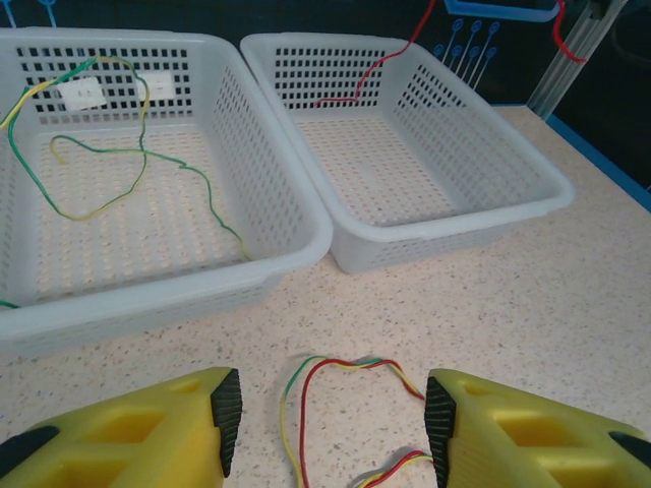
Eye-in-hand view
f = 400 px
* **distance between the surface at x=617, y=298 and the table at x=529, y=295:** 0.117 m.
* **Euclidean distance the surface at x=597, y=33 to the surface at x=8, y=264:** 0.878 m.
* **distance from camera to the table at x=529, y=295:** 0.427 m.
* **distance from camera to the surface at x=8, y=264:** 0.313 m.
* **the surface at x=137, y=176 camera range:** 0.424 m.
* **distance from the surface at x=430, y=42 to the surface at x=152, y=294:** 0.574 m.
